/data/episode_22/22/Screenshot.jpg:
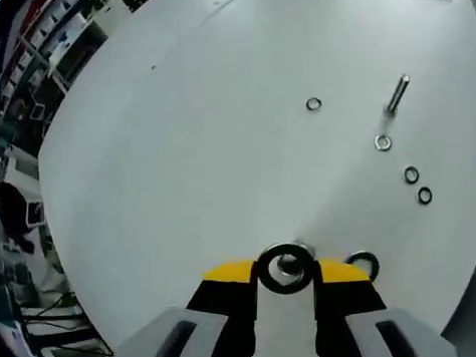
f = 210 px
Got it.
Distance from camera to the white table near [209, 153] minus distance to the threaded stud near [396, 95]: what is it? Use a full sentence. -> The camera's distance to the white table near [209, 153] is greater than its distance to the threaded stud near [396, 95] by 9.8 centimetres.
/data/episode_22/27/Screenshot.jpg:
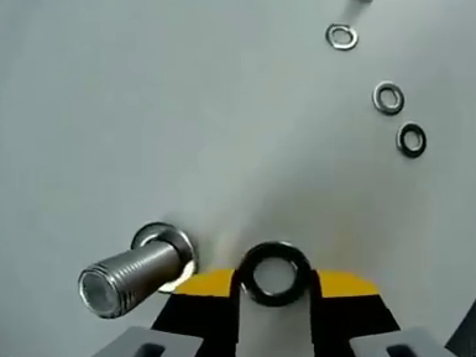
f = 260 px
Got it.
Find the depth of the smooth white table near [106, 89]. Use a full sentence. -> The range from the camera to the smooth white table near [106, 89] is 14.9 centimetres.
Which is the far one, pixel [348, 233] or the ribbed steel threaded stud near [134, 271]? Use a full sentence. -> Of pixel [348, 233] and the ribbed steel threaded stud near [134, 271], the more distant from the viewpoint is pixel [348, 233].
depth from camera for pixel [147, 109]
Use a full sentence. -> From the look of it, pixel [147, 109] is 14.4 centimetres from the camera.
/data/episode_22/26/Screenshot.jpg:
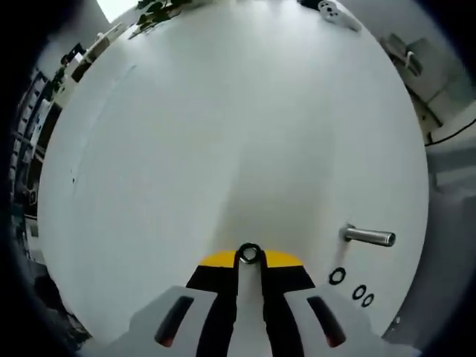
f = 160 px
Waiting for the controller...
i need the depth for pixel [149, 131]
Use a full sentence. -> Pixel [149, 131] has a depth from the camera of 15.6 centimetres.
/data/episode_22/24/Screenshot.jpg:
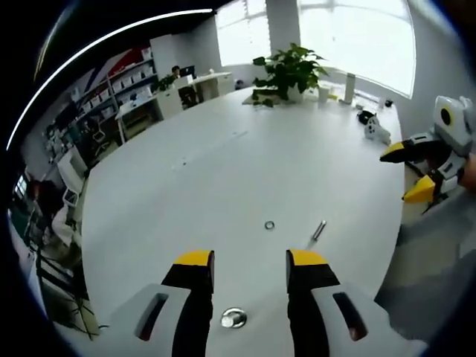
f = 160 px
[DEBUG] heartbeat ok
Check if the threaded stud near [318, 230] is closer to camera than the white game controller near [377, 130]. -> Yes
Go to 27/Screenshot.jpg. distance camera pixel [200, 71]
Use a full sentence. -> The distance between the camera and pixel [200, 71] comes out to 14.0 centimetres.
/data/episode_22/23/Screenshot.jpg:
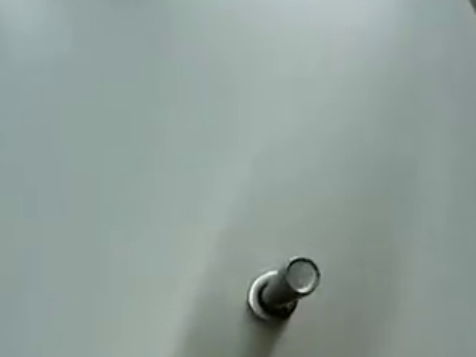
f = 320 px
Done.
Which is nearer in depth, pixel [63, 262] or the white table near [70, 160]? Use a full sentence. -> For pixel [63, 262] versus the white table near [70, 160], closer to the camera is pixel [63, 262].
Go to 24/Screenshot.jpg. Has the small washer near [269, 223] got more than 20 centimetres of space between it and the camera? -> Yes
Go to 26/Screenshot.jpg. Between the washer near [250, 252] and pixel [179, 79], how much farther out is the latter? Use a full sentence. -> Pixel [179, 79] is farther from the camera than the washer near [250, 252] by 4.3 centimetres.
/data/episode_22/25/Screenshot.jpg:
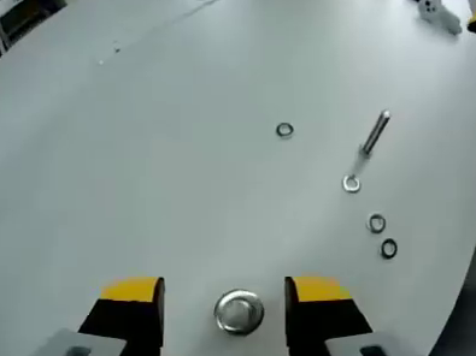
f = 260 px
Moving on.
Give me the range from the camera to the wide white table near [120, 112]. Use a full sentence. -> The range from the camera to the wide white table near [120, 112] is 29.8 centimetres.
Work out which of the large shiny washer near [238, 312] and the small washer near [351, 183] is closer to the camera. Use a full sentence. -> Depth-wise, of the large shiny washer near [238, 312] and the small washer near [351, 183], the nearer is the large shiny washer.
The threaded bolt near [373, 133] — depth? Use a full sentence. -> Along the camera's viewing axis, the threaded bolt near [373, 133] is 22.2 centimetres out.
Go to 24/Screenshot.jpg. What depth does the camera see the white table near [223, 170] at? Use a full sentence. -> The white table near [223, 170] lies at roughly 42.6 centimetres from the camera.
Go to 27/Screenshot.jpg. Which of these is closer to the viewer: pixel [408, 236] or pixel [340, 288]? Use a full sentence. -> Of pixel [340, 288] and pixel [408, 236], the one nearer the lens is pixel [340, 288].
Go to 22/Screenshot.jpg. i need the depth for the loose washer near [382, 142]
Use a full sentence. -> The range from the camera to the loose washer near [382, 142] is 18.3 centimetres.
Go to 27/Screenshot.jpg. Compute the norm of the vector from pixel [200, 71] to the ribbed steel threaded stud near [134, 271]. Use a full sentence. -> The segment joining pixel [200, 71] and the ribbed steel threaded stud near [134, 271] has a length of 11.0 centimetres.
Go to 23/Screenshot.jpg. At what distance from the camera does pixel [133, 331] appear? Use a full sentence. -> From the lens, pixel [133, 331] is about 11.9 centimetres away.
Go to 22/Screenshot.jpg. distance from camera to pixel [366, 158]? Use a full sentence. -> The estimated depth of pixel [366, 158] from the camera is 18.7 centimetres.
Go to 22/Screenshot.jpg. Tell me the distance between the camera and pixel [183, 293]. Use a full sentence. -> Measured from the camera, pixel [183, 293] is 21.9 centimetres away.
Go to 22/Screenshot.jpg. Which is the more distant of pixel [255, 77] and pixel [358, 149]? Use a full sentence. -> Given pixel [255, 77] and pixel [358, 149], the farther one from the lens is pixel [255, 77].
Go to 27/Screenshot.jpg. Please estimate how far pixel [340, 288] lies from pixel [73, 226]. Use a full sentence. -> The estimated distance from pixel [73, 226] to pixel [340, 288] is 15.9 centimetres.
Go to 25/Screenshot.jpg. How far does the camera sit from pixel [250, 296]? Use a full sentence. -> The camera depth at pixel [250, 296] is 17.9 centimetres.
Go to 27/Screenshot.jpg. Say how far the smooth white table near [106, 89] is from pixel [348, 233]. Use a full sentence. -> The distance from the smooth white table near [106, 89] to pixel [348, 233] is 16.8 centimetres.
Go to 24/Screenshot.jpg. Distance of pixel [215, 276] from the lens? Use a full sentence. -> Measured from the camera, pixel [215, 276] is 23.5 centimetres away.
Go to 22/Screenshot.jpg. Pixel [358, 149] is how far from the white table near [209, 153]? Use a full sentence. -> The Euclidean distance from the white table near [209, 153] to pixel [358, 149] measures 16.8 centimetres.
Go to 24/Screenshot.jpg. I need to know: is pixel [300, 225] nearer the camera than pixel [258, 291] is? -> No
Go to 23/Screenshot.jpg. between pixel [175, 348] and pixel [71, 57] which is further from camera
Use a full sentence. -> Of pixel [175, 348] and pixel [71, 57], the one with the larger depth is pixel [71, 57].
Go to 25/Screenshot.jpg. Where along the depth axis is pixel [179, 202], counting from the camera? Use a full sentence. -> From where the picture was taken, pixel [179, 202] is about 23.6 centimetres away.
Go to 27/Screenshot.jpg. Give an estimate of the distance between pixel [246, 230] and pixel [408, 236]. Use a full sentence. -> A straight line from pixel [246, 230] to pixel [408, 236] would be 8.9 centimetres long.
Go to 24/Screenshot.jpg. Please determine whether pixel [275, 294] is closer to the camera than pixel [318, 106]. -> Yes
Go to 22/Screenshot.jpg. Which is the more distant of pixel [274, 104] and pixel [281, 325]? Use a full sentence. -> Comparing how far pixel [274, 104] and pixel [281, 325] are from the camera, the farther is pixel [274, 104].
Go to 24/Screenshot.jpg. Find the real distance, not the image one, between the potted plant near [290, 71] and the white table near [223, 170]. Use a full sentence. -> The straight-line distance between the potted plant near [290, 71] and the white table near [223, 170] is 62.7 centimetres.
